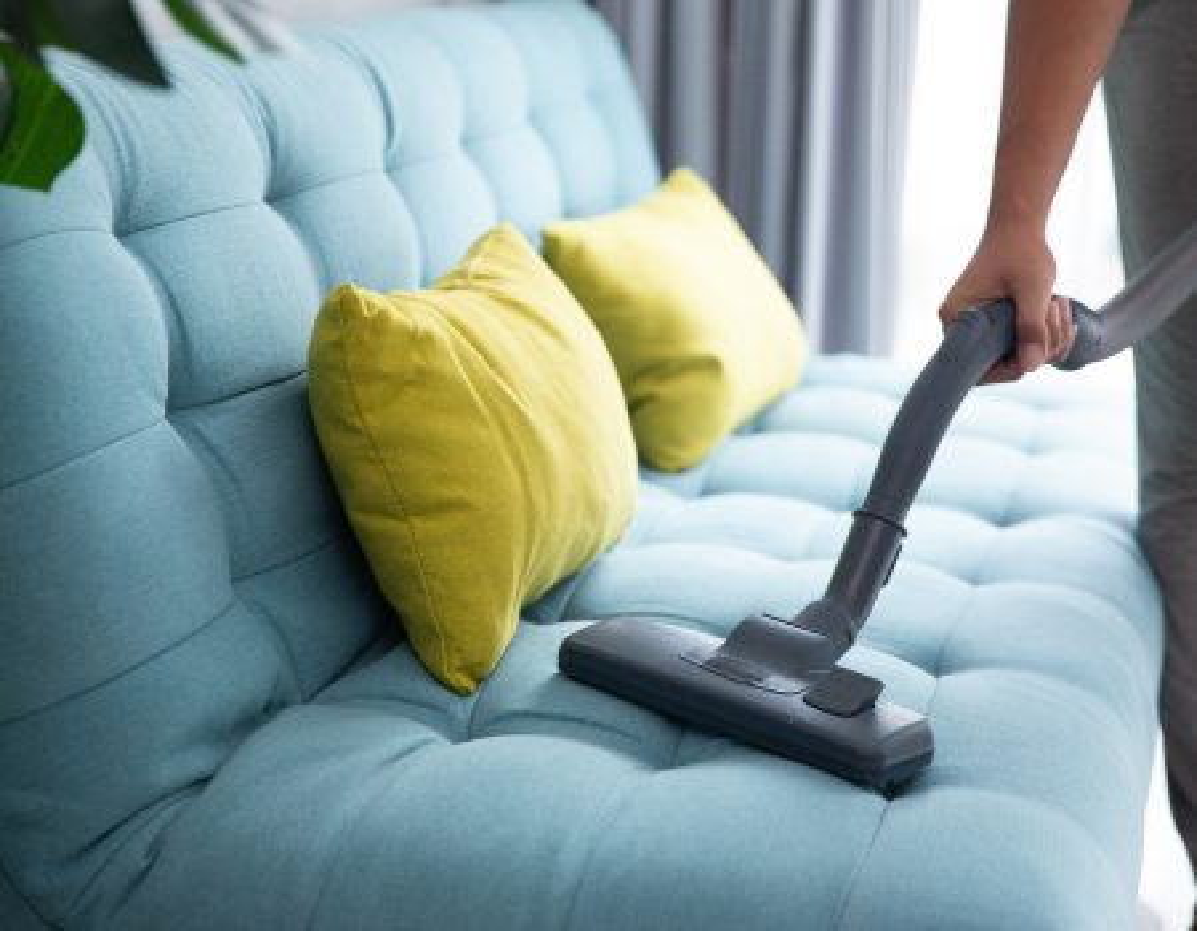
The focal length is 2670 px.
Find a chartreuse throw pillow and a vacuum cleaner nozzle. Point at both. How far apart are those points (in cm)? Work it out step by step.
Chartreuse throw pillow: at (474, 445), depth ≈ 225.8 cm
Vacuum cleaner nozzle: at (756, 692), depth ≈ 213.5 cm
Gap across the image ≈ 30.4 cm
Depth gap = 225.8 - 213.5 = 12.3 cm
Straight-line distance = sqrt(gap across the image^2 + depth gap^2) = sqrt(30.4^2 + 12.3^2) = 32.8 cm
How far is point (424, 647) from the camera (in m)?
2.26
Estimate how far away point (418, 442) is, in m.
2.23
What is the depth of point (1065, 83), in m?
2.32
